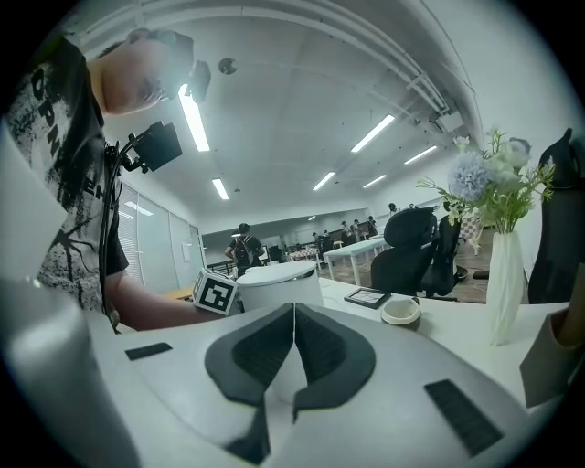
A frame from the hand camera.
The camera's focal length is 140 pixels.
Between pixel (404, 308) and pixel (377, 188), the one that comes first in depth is pixel (404, 308).
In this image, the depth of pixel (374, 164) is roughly 16 feet.
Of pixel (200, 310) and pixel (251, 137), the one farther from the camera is pixel (251, 137).
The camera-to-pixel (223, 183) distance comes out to 14 feet.
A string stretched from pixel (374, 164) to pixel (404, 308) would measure 20 feet.
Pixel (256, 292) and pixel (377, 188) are 22 feet apart.
